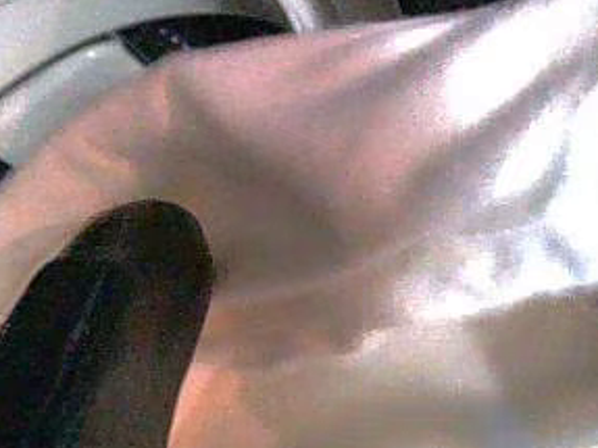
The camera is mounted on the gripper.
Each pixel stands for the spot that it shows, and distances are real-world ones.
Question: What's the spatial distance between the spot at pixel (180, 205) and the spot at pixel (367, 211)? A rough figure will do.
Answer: 3 cm.

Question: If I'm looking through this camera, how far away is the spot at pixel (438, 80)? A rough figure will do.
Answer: 8 cm.

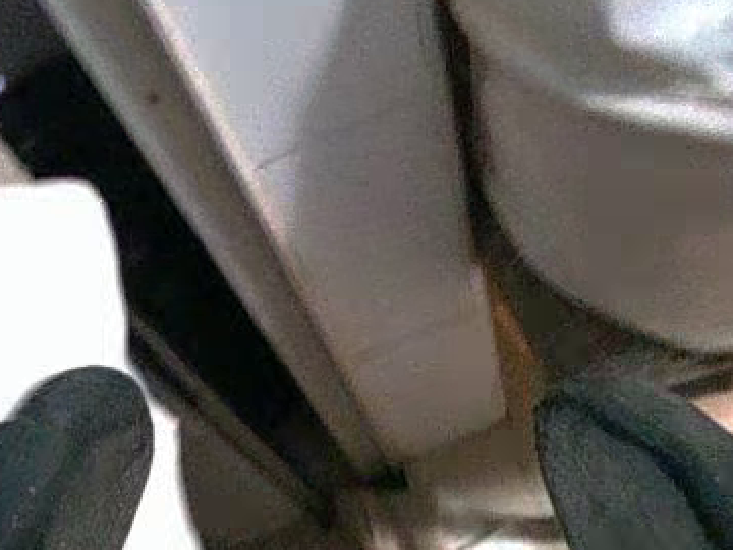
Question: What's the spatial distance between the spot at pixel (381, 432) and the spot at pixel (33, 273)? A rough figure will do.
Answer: 79 cm.

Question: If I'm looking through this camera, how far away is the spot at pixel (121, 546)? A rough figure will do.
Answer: 9 cm.

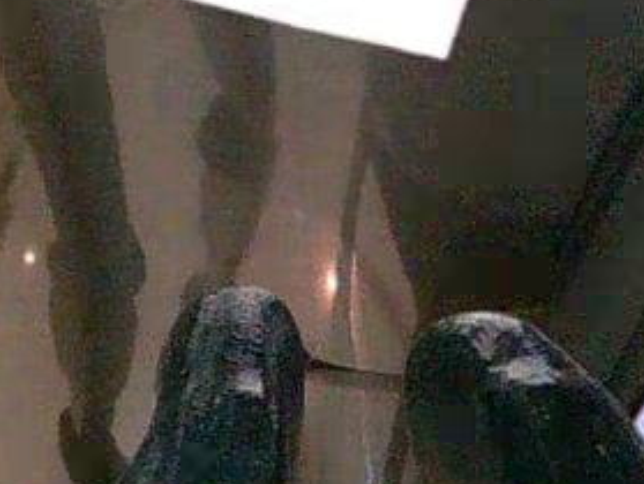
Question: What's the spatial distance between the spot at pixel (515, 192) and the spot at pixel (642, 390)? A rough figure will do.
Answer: 18 cm.

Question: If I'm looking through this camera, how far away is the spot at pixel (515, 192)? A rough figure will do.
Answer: 44 cm.

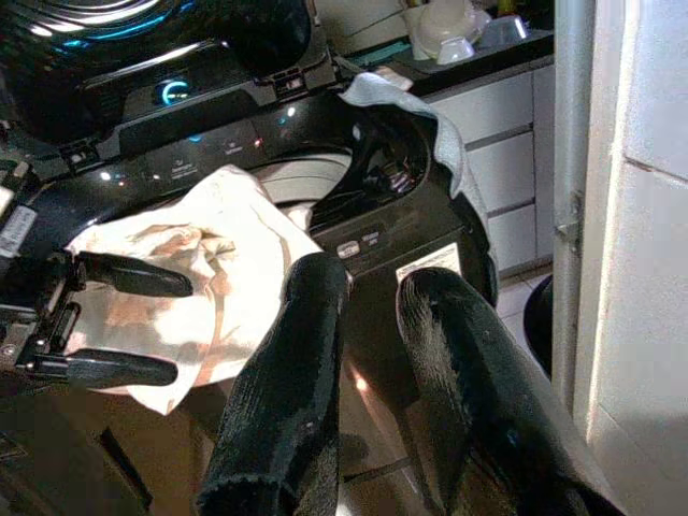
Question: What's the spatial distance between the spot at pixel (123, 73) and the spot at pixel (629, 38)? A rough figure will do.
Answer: 62 cm.

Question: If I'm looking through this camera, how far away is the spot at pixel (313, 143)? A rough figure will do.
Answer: 70 cm.

